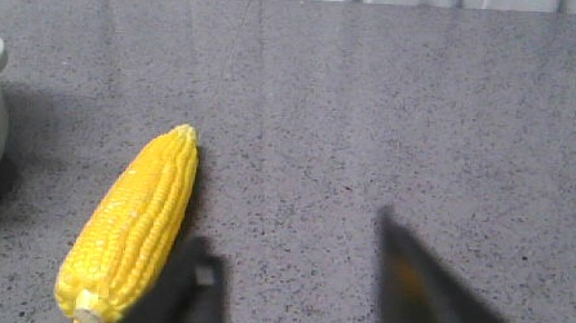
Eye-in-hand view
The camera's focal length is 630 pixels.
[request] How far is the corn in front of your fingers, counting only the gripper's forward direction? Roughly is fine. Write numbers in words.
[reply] Eight inches
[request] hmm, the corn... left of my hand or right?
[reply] Left
